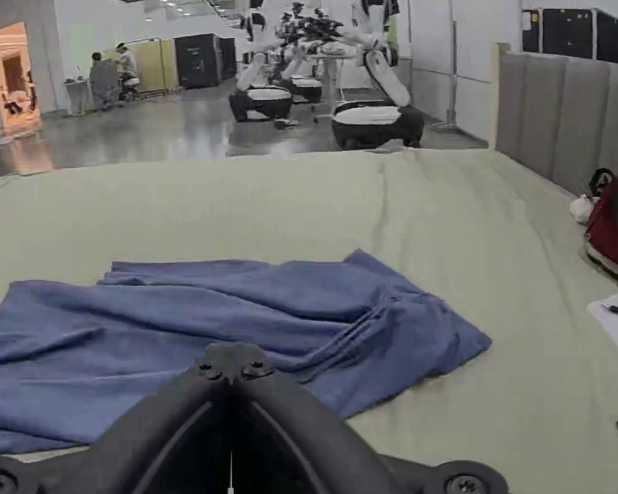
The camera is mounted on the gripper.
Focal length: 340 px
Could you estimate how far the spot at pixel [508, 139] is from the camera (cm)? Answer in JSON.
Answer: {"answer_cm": 100.6}
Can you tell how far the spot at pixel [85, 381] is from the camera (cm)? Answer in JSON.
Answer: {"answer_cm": 29.4}
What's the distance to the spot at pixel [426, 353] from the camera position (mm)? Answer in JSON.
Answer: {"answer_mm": 353}
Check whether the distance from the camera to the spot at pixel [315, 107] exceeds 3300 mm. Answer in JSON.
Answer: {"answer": true}
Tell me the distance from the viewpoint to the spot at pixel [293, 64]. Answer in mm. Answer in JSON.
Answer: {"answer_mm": 4397}
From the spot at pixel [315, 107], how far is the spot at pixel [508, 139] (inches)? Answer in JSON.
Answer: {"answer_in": 143.0}
